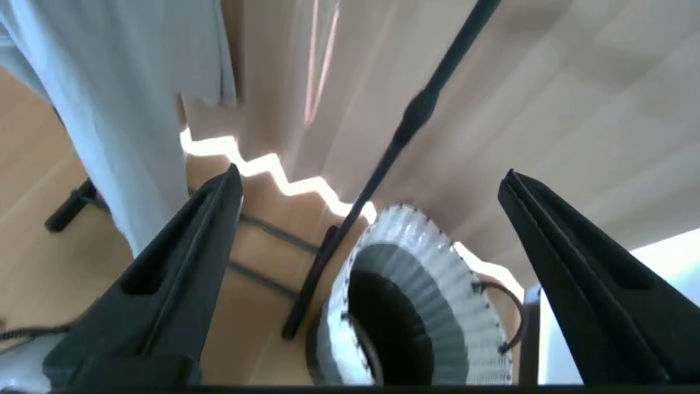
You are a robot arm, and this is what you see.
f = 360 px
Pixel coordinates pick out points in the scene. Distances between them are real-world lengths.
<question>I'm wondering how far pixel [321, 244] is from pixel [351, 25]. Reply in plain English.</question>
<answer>roughly 63.9 cm</answer>
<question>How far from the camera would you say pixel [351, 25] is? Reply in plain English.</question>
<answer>The depth is 71.5 cm.</answer>
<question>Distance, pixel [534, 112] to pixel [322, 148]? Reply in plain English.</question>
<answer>They're about 57.7 cm apart.</answer>
